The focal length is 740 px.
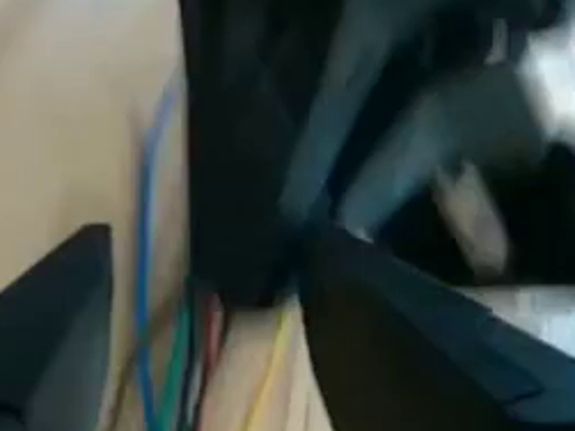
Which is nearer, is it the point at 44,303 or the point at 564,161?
the point at 44,303

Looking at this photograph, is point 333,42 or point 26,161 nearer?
point 333,42

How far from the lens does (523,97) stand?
0.589 feet

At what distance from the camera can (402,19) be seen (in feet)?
0.48

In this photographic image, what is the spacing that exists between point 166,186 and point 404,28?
11.3 centimetres

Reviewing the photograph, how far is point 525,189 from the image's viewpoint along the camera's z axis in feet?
0.65

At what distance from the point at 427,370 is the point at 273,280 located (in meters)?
0.06

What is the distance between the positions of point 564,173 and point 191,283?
0.11 m

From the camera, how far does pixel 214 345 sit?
22.8cm

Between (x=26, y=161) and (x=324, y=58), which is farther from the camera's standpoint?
(x=26, y=161)

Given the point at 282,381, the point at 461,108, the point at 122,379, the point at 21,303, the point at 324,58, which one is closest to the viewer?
the point at 21,303

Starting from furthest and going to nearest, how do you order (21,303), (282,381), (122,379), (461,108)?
(282,381) > (122,379) > (461,108) > (21,303)

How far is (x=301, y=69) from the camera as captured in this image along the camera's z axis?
134mm

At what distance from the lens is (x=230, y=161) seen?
0.432 ft

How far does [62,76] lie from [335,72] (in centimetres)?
12.5

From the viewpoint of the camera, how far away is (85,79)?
233 mm

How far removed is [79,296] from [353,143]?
0.08 metres

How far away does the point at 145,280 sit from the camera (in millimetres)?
220

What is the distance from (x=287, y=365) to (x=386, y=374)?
0.546 feet

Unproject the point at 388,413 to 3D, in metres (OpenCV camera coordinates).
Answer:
(0.010, 0.020, 0.082)

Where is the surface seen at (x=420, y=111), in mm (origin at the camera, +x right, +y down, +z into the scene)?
(27, -22, 158)

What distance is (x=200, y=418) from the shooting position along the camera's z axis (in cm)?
21.6

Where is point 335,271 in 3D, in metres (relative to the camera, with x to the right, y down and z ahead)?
(0.005, 0.007, 0.093)
